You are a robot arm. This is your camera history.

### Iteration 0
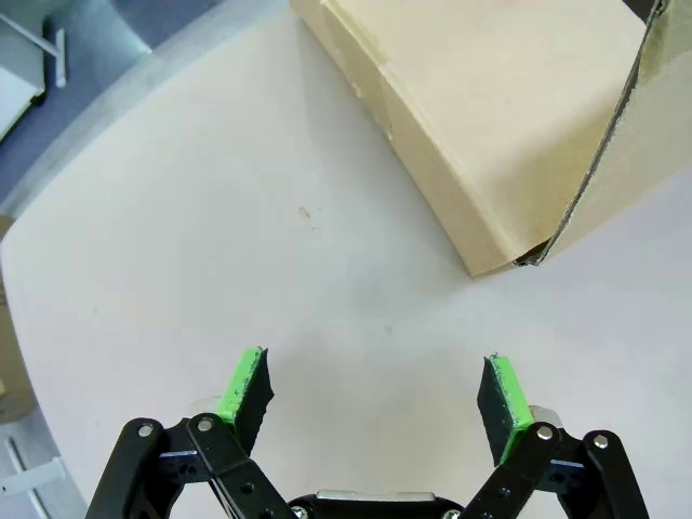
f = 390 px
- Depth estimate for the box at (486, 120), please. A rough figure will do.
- 6 inches
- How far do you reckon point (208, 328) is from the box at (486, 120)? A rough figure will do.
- 8 inches
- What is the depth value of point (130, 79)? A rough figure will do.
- 50 inches

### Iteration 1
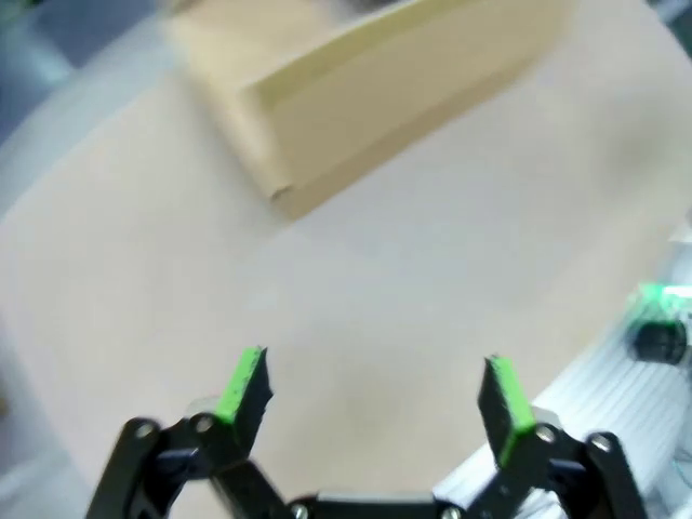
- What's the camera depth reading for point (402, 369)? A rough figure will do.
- 16 inches
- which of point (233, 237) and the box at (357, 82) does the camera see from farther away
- Point (233, 237)
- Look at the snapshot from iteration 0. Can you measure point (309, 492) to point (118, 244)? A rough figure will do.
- 9 inches

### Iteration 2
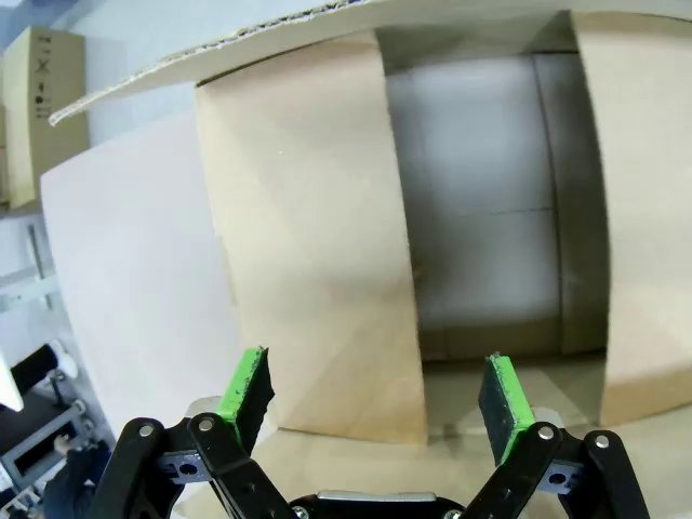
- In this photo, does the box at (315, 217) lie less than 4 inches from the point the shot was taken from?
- No
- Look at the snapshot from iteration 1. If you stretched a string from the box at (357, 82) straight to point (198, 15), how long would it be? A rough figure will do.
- 9 inches
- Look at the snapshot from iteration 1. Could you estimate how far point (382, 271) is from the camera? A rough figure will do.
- 17 inches
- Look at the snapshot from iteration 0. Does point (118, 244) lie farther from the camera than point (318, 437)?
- Yes
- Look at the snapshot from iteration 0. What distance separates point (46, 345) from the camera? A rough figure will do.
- 11 inches
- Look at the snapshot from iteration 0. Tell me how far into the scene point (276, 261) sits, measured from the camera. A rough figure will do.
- 10 inches
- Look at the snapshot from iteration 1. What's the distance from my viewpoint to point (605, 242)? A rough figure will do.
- 18 inches
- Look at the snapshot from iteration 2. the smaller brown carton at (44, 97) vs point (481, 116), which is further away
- The smaller brown carton at (44, 97)
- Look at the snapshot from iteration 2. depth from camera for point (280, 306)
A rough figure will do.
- 10 inches
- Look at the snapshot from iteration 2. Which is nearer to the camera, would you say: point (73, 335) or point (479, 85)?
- Point (479, 85)
